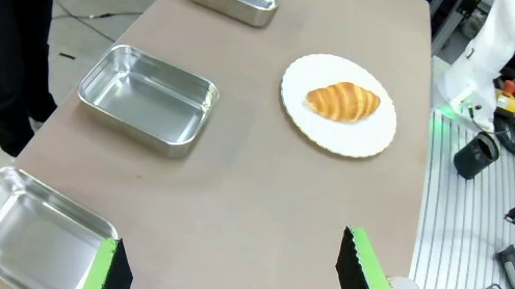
grip width for the bread	68 millimetres
